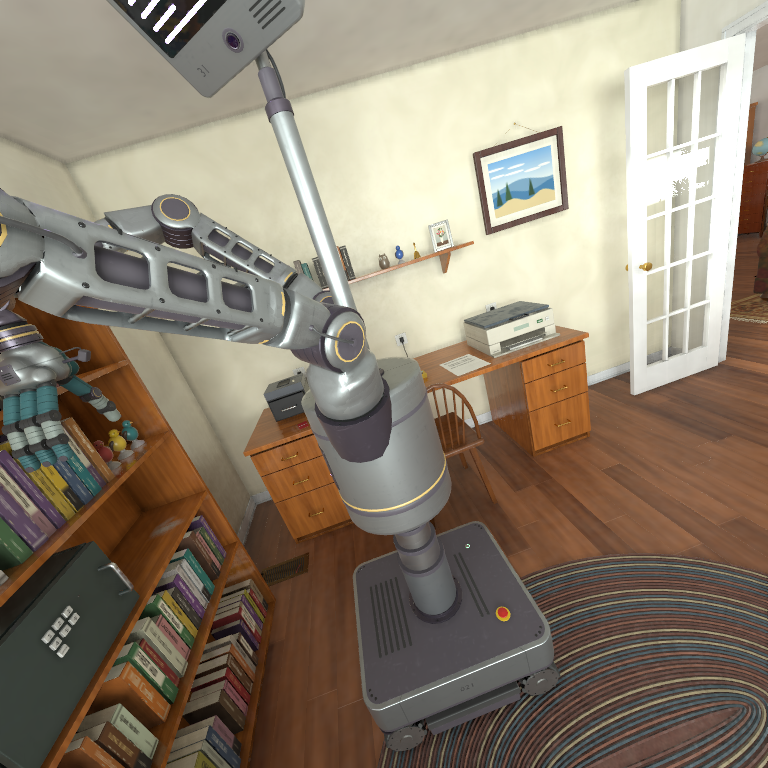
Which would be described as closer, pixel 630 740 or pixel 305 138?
pixel 630 740

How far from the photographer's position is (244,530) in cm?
229.5

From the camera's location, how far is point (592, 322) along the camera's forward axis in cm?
260.5

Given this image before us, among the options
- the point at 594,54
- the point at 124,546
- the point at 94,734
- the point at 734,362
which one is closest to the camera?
the point at 94,734

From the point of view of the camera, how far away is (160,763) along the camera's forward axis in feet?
2.804

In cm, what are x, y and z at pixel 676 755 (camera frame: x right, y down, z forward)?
(82.0, 104.1, 90.4)

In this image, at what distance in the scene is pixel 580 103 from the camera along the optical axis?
6.852ft

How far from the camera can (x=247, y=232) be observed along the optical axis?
6.586 feet

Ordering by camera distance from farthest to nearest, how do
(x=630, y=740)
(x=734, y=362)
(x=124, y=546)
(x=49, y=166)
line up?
(x=734, y=362)
(x=49, y=166)
(x=124, y=546)
(x=630, y=740)

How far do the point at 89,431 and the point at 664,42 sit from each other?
387.6 cm

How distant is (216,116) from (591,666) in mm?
3026

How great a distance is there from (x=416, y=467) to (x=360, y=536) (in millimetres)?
1358

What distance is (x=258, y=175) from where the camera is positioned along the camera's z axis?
192.4 cm

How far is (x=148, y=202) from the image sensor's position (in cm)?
187.7

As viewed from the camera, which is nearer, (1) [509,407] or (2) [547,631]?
(2) [547,631]

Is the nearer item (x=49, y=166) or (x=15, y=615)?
(x=15, y=615)

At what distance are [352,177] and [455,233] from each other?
76.0cm

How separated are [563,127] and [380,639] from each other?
3011mm

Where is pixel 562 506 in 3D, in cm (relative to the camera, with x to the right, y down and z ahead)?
(97.2, 66.7, 175.6)

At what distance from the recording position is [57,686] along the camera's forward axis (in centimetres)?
70.4

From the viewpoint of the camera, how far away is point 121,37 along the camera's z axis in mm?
1134

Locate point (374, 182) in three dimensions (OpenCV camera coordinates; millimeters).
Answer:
(-60, -1272, 2036)

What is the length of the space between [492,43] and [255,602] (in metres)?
3.371
